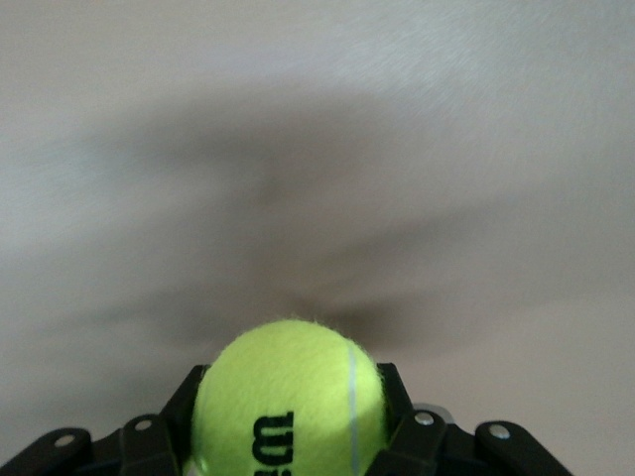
* **the spot at <387, 171> range from camera:** 16.3 cm.
* **distance from camera to the tennis ball:** 11.3 cm.
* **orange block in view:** Nope.
* **depth at the spot at <63, 275>:** 18.4 cm.
